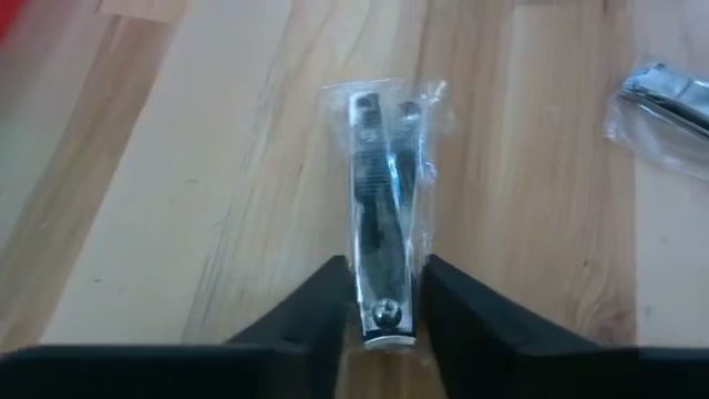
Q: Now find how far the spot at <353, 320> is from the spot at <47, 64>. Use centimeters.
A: 14.5
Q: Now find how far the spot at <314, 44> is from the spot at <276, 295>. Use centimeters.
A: 8.7
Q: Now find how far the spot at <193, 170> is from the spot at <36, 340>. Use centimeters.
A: 6.7
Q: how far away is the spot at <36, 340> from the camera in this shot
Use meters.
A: 0.105
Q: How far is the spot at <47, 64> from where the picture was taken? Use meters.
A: 0.132
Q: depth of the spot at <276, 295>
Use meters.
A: 0.105
